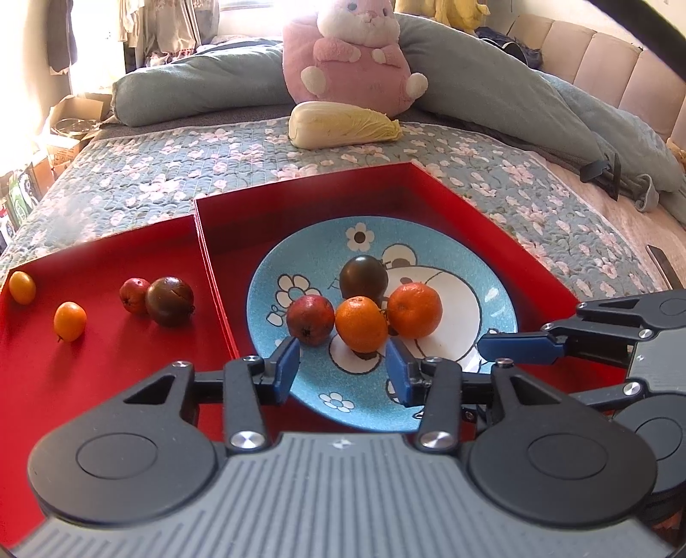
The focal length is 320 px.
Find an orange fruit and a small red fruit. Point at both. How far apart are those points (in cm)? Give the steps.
Orange fruit: pixel (360, 322), depth ~ 20.5 cm
Small red fruit: pixel (311, 316), depth ~ 21.2 cm
Difference in the image plane ~ 3.3 cm
Depth difference = 21.2 - 20.5 = 0.7 cm
Total distance = sqrt(difference in the image plane**2 + depth difference**2) = sqrt(3.3**2 + 0.7**2) = 3.4 cm
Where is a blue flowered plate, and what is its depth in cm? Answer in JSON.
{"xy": [344, 386], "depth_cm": 20.2}
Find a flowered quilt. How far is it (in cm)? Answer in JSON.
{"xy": [127, 183], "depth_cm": 39.2}
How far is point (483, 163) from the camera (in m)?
0.519
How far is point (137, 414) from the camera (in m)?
0.059
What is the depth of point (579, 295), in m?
0.294
